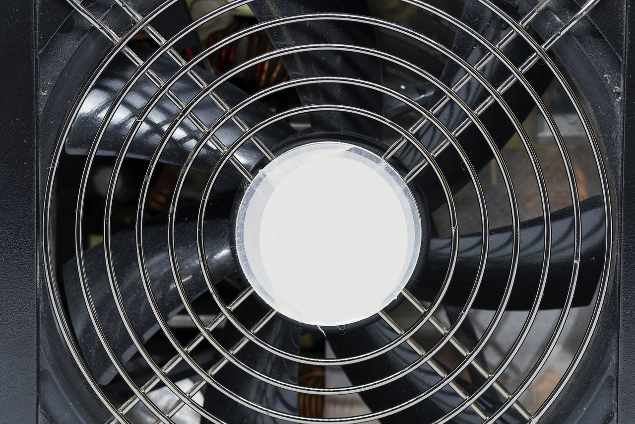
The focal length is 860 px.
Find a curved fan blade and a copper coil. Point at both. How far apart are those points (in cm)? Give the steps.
Curved fan blade: at (166, 117), depth ≈ 18.1 cm
Copper coil: at (311, 399), depth ≈ 22.5 cm
Gap across the image ≈ 7.5 cm
Depth gap = 22.5 - 18.1 = 4.4 cm
Straight-line distance = √(gap across the image² + depth gap²) = √(7.5² + 4.4²) = 8.7 cm
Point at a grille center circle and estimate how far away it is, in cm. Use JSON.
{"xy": [328, 233], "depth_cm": 16.7}
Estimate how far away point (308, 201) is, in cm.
16.8
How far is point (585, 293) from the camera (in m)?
0.188
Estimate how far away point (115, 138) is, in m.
0.178
